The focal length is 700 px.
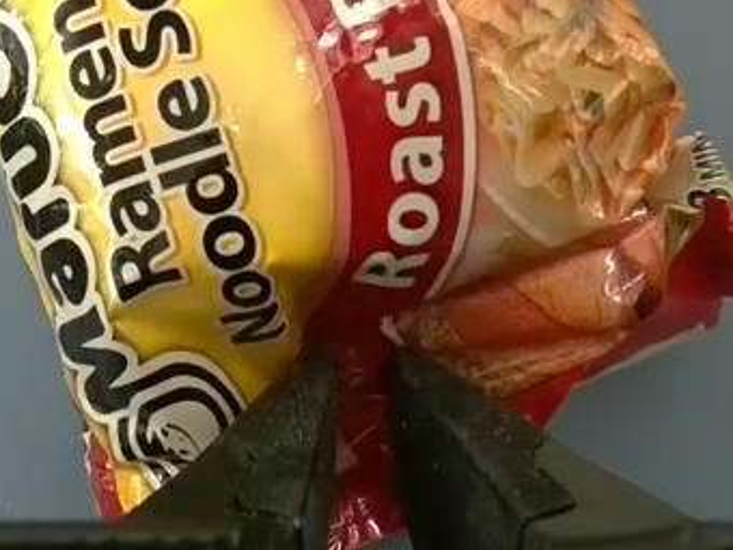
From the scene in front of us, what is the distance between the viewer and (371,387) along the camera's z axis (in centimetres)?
10.1

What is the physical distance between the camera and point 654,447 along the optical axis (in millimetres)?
118

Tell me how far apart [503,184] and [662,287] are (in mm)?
29

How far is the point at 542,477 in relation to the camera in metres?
0.07

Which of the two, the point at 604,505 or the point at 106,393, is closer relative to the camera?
the point at 604,505

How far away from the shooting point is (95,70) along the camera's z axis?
81mm

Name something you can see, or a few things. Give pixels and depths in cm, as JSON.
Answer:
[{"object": "red roast beef packet", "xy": [315, 141], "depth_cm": 8.3}]

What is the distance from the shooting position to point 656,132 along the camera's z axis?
9.7 centimetres

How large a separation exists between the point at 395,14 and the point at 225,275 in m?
0.04

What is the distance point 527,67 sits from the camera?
8.9 cm

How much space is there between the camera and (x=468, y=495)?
73mm

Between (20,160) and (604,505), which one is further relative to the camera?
(20,160)

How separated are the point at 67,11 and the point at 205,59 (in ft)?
0.06

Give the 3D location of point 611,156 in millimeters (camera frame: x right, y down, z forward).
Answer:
(32, -16, 94)

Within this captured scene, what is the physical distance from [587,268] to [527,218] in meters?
0.01

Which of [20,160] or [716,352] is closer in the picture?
[20,160]

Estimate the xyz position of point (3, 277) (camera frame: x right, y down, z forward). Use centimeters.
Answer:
(-6.8, 0.0, 12.4)

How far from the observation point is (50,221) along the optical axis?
86 millimetres
